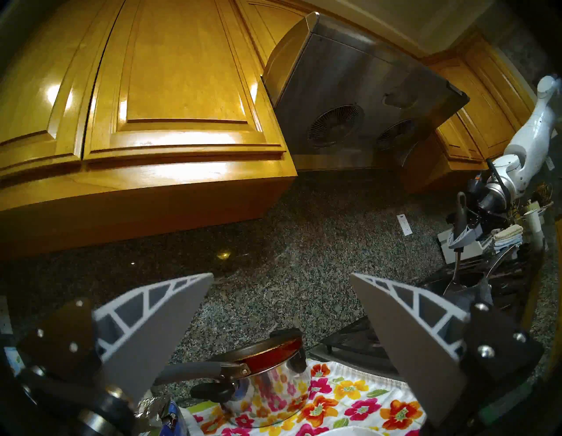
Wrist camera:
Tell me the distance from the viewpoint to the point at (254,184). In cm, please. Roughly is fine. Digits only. 49
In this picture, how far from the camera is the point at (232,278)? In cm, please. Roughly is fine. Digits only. 64
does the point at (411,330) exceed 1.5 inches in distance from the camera Yes
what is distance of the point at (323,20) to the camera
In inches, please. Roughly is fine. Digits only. 15
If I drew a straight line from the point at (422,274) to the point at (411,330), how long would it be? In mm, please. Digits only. 1164
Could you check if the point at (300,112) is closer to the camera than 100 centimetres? Yes
